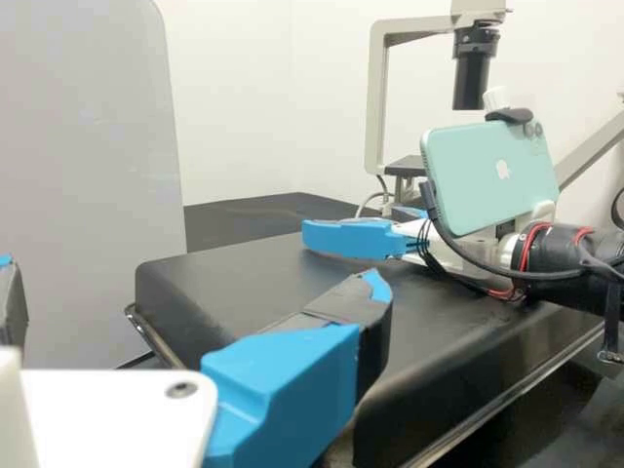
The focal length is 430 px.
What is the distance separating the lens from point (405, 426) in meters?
0.222

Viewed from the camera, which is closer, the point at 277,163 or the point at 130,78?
the point at 130,78

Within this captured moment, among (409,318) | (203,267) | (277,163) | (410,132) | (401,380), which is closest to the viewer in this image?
(401,380)

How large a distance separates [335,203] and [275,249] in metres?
0.898

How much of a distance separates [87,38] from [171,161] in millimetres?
130

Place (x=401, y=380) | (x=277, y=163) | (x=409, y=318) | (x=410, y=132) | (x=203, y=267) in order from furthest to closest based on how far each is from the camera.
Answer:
(x=277, y=163), (x=410, y=132), (x=203, y=267), (x=409, y=318), (x=401, y=380)

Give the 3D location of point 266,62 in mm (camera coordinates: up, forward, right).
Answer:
(532, 1350, -133)

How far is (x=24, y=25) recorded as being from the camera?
350 millimetres

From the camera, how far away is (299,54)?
1374 millimetres

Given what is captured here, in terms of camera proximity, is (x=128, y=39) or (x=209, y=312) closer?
(x=209, y=312)

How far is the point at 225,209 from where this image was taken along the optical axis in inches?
49.32

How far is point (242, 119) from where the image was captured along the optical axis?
1342mm

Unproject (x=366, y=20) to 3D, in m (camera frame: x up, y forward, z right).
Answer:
(0.575, 1.179, 0.150)

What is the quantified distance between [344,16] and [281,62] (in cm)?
25.3

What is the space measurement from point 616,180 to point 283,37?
0.994 metres

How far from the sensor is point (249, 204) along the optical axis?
1310 mm

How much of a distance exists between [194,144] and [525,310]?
3.666 ft

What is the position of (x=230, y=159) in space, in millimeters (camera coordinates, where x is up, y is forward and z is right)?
(237, 1354, -246)

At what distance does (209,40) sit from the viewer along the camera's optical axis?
1220 millimetres

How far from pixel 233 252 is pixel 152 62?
20.0 centimetres

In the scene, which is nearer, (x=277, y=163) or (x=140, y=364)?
(x=140, y=364)

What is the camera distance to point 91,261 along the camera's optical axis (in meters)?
0.423

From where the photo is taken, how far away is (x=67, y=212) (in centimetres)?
40.0
